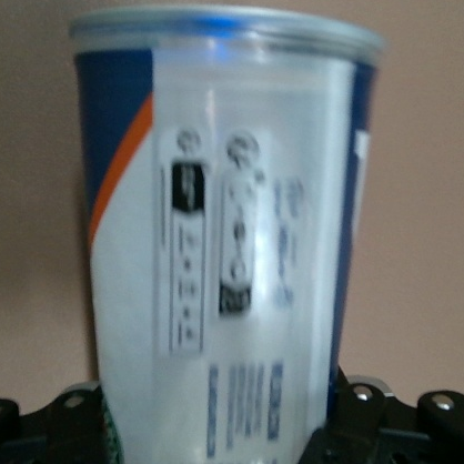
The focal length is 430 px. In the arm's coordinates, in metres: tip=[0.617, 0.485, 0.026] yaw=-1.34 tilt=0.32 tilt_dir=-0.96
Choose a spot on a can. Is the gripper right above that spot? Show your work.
Can: pixel (225, 113)
Where the gripper would land: (233, 355)
Error right in the image: about -0.018 m
Error up in the image: about 0.077 m
Image right, in the arm's axes = (cos(yaw), sin(yaw)) = (cos(-1.34), sin(-1.34)) = (0.229, -0.973)
Image up, in the arm's axes = (-sin(yaw), cos(yaw)) = (0.973, 0.229)
Move = error right * image right + error up * image up = -0.018 * (0.229, -0.973) + 0.077 * (0.973, 0.229) = (0.071, 0.035) m
New position = tip + move = (0.617, 0.485) + (0.071, 0.035) = (0.688, 0.520) m
Length of the move = sqrt(0.071^2 + 0.035^2) = 0.079 m
Lined up (within 0.02 m)? 0.079 >= 0.02, so no
